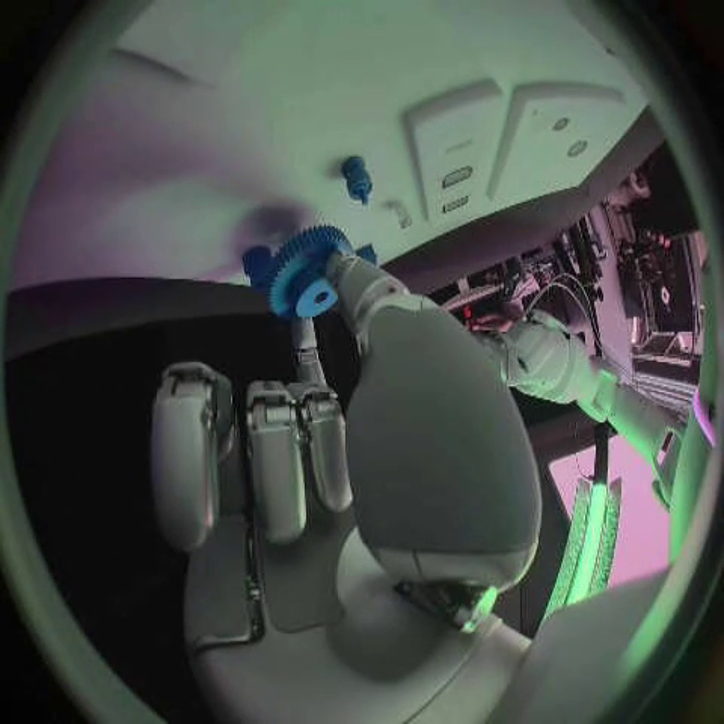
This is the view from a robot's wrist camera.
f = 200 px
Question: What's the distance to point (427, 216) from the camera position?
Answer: ~163 millimetres

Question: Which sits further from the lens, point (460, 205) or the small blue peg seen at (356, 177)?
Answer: point (460, 205)

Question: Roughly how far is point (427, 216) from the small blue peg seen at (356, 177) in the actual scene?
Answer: ~101 millimetres

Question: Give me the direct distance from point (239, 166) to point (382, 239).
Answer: ~150 millimetres

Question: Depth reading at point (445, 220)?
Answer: ~177 millimetres

